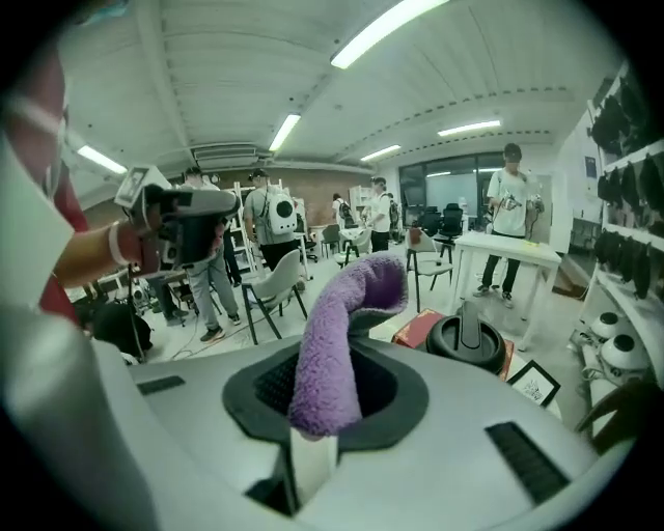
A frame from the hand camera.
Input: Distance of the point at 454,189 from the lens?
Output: 140.5 inches
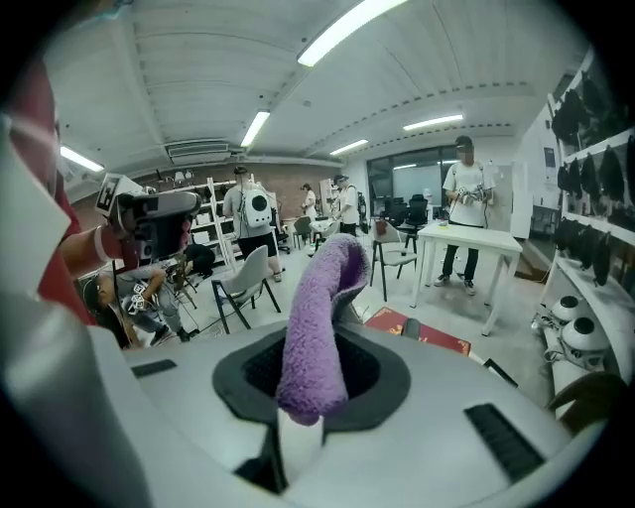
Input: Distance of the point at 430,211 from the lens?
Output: 135.8 inches
